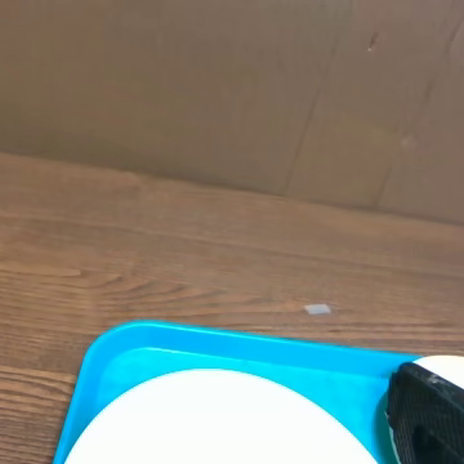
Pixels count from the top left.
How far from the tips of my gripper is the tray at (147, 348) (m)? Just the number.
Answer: 0.234
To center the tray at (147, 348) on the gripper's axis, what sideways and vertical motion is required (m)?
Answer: 0.031 to the left, 0.148 down
